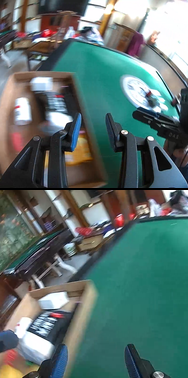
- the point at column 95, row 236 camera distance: 241 cm
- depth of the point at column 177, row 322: 18 cm
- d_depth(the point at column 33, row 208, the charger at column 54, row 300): 258 cm
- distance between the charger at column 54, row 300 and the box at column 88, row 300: 8 cm
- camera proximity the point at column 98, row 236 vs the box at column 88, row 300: The box at column 88, row 300
